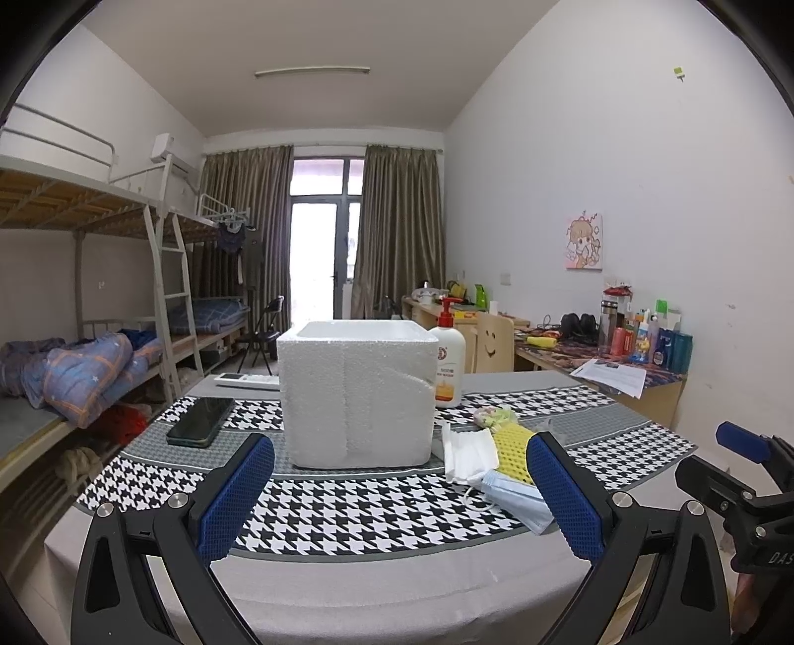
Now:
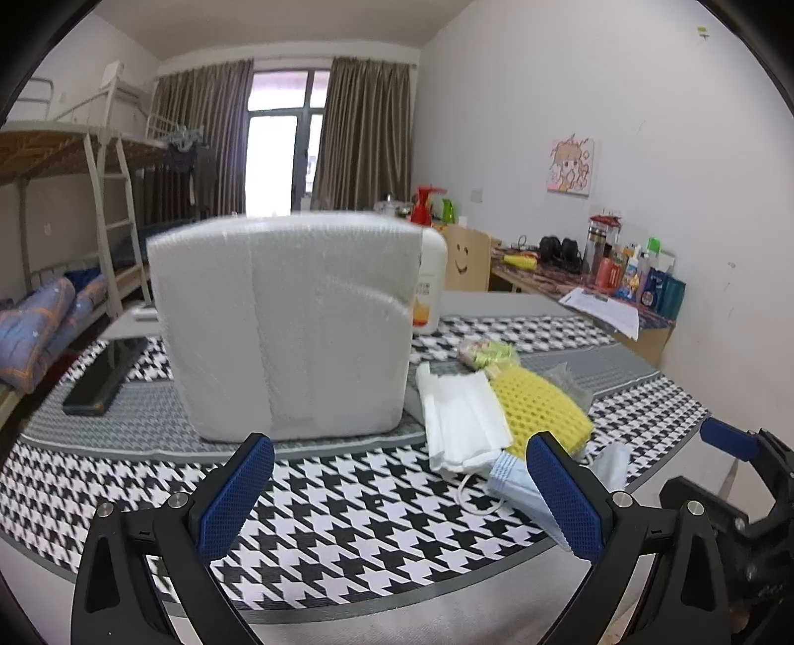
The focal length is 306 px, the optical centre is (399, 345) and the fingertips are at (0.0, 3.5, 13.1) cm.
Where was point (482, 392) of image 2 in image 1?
[485, 440]
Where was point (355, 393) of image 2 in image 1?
[400, 438]
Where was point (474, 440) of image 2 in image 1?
[475, 467]
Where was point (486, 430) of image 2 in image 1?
[484, 462]
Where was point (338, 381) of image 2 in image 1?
[389, 430]
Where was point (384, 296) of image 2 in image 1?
[417, 379]
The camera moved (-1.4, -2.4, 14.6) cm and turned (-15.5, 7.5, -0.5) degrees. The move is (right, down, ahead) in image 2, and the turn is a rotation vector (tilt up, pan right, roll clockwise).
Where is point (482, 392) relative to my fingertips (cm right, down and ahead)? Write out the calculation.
In image 1: (485, 440)
Lens distortion: too large to triangulate
Depth ≈ 27.1 cm
Right of the camera ≈ 7.6 cm
Down from the camera ≈ 4.3 cm
Offset = (right, down, depth) - fingertips = (7.6, 4.3, 27.1) - (0.0, 3.5, 13.1) = (7.6, 0.8, 14.0) cm
Would closing now pinch that exact spot? no
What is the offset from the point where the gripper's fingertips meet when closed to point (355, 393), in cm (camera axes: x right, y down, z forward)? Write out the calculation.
In image 1: (400, 438)
Lens distortion: small
Corrected for the turn = (400, 438) rotated by (15.5, -7.5, 0.5) degrees = (360, 353)
Disparity in y = 353 - 393 = -40 px
Pixels from centre = 353 - 345 = 8 px
Depth = (focal length * move down - pixels from centre * move ahead) / disparity = (306 * (-2.4) - 8 * 14.6) / (-40) = (-734.4 - 116.8) / (-40) = -851.2 / (-40) = 21.3 cm
Right of the camera = (x - centre x) * depth / focal length = (355 - 399) * 21.3 / 306 = -3.1 cm
Down from the camera = (y - centre y) * depth / focal length = (393 - 345) * 21.3 / 306 = 3.3 cm
Offset = (right, down, depth) - fingertips = (-3.1, 3.3, 21.3) - (0.0, 3.5, 13.1) = (-3.1, -0.2, 8.2) cm
Would closing now pinch that exact spot? no
